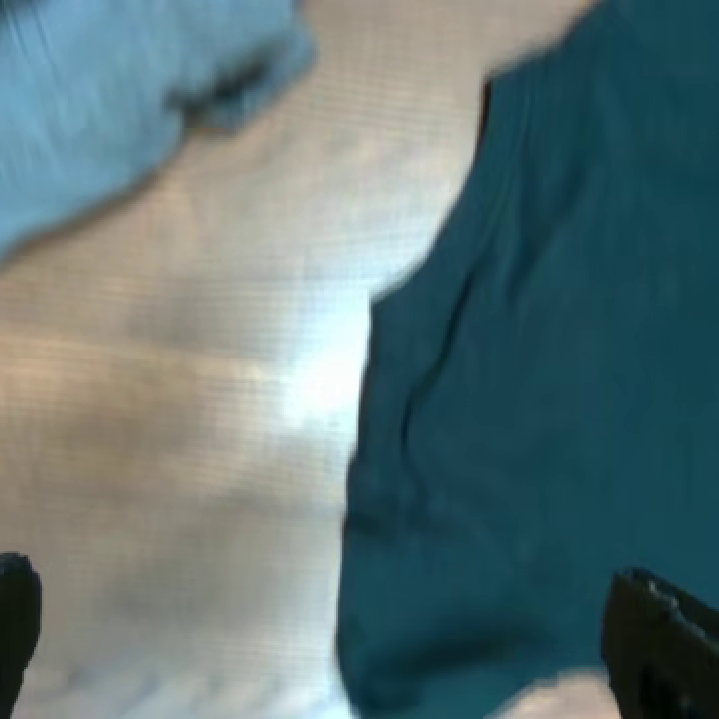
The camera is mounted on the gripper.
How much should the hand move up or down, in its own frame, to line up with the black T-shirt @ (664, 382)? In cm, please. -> down 9.4 cm
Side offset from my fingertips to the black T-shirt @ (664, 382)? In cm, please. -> right 18.5 cm
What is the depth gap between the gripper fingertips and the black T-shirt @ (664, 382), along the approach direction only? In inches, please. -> 9.5 in
